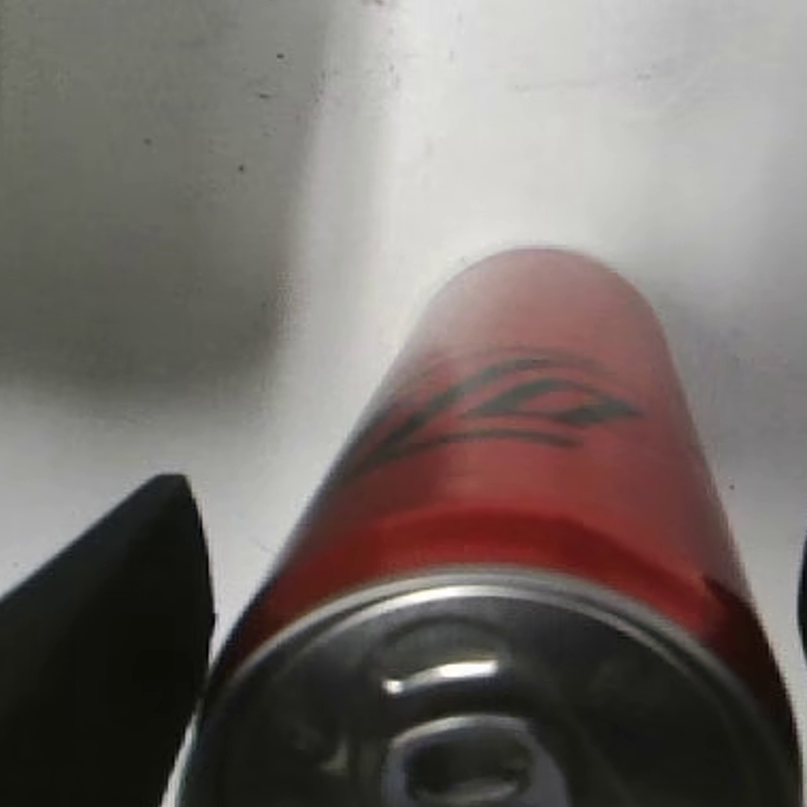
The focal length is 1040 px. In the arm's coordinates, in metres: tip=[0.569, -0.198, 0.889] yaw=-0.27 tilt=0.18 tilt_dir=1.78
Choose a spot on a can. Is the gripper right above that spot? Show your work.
Can: pixel (516, 418)
Spot straight below the gripper: (509, 555)
Error right in the image: about 0.002 m
Error up in the image: about 0.017 m
Image right, in the arm's axes = (cos(yaw), sin(yaw)) = (cos(-0.27), sin(-0.27)) = (0.964, -0.267)
Image up, in the arm's axes = (-sin(yaw), cos(yaw)) = (0.267, 0.964)
Move = error right * image right + error up * image up = 0.002 * (0.964, -0.267) + 0.017 * (0.267, 0.964) = (0.006, 0.016) m
Target = tip + move = (0.569, -0.198) + (0.006, 0.016) = (0.575, -0.182) m
Distance to move = sqrt(0.006^2 + 0.016^2) = 0.017 m
Lined up (within 0.02 m)? 0.017 < 0.02, so yes
